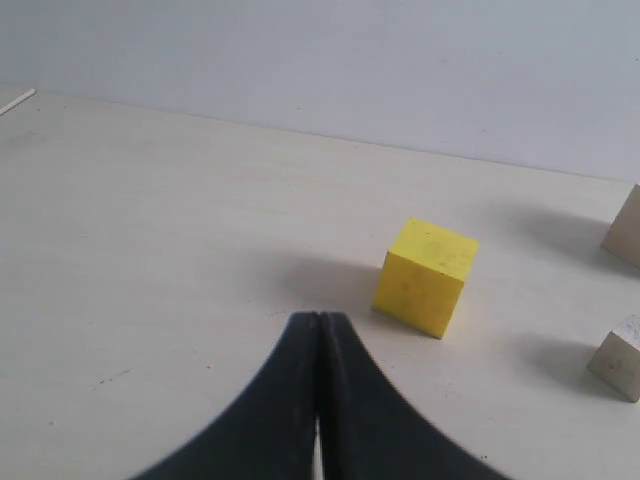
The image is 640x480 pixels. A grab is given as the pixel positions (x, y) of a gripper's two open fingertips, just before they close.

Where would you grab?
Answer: [[378, 257], [476, 296]]

